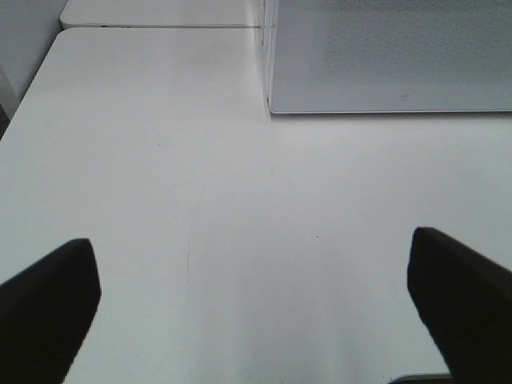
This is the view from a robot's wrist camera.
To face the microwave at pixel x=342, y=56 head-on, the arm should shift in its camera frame up.
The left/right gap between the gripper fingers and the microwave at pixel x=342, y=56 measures 0.108m right.
